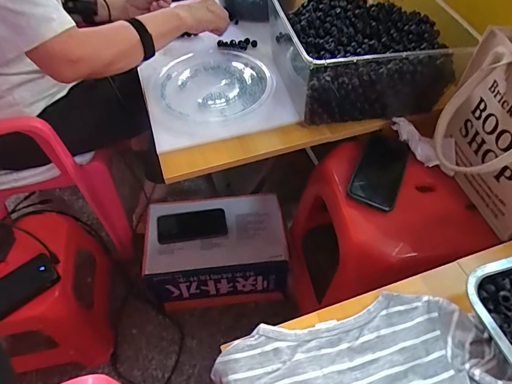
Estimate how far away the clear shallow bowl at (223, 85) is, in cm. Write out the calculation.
Edges: (159, 95), (275, 82)
Real span ≈ 22.9 cm
Span in the image = √((275 - 159)² + (95 - 82)²) = 117 px
Focal length ≈ 370 px
Distance from the camera = focal length · real span / span in the image = 370 · 22.9 / 117 = 72.4 cm
